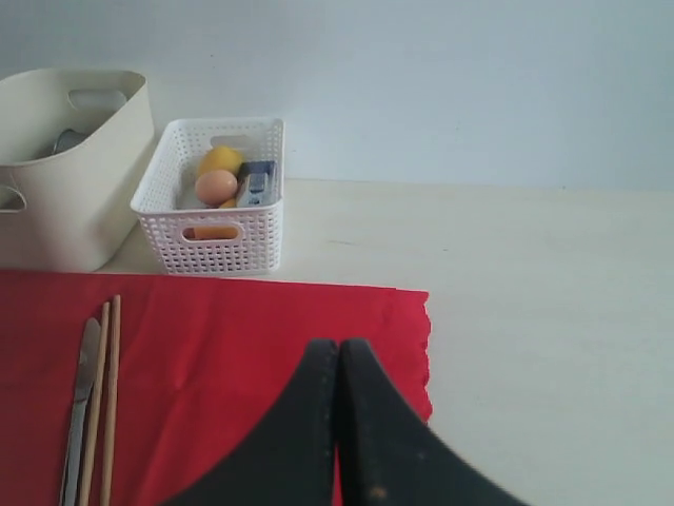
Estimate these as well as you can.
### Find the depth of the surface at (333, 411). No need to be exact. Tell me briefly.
That's 0.09 meters.

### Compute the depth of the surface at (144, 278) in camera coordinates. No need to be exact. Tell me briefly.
I'd estimate 0.53 meters.

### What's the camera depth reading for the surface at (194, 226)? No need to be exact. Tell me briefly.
I'd say 0.51 meters.

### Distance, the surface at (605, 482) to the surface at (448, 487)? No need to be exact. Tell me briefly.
Around 0.38 meters.

